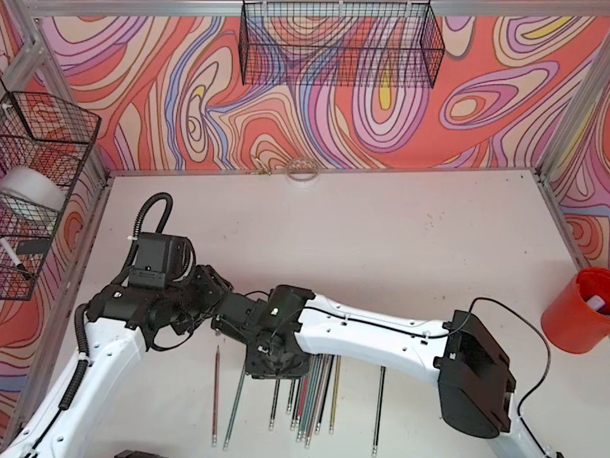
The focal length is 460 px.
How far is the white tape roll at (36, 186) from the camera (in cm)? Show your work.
Edge pixels: (5, 173), (66, 199)
Real size ≈ 10.8 cm
Size in the image = sqrt((66 - 5)^2 + (199 - 173)^2) = 66 px
Distance = focal length * real size / size in the image = 460 * 10.8 / 66 = 75.3 cm
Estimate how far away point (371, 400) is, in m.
0.860
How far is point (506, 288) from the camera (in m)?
1.021
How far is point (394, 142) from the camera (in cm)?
120.2
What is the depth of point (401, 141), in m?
1.201
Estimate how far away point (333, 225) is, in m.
1.124
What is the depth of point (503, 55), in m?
1.026
